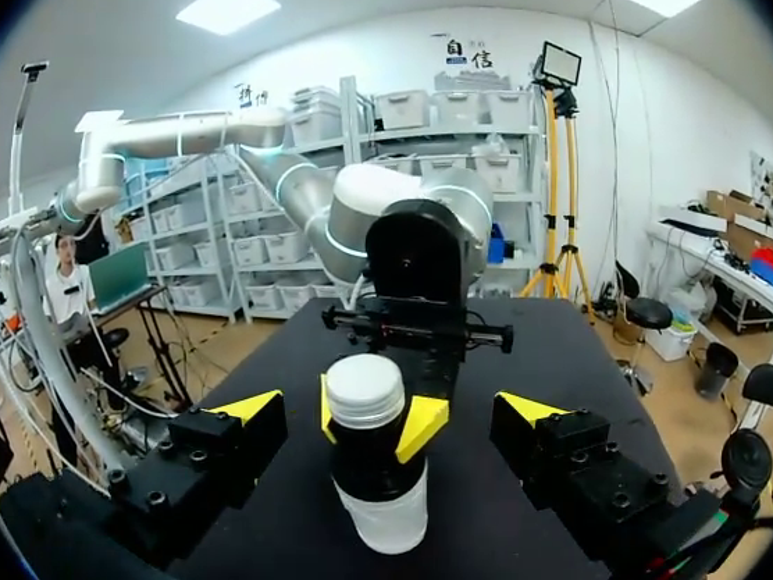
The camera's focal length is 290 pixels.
I'm wondering whether the white cap at (364, 384) is less wide than 20mm.
no
What's the range from the camera to the white cap at (364, 384)?
about 137mm
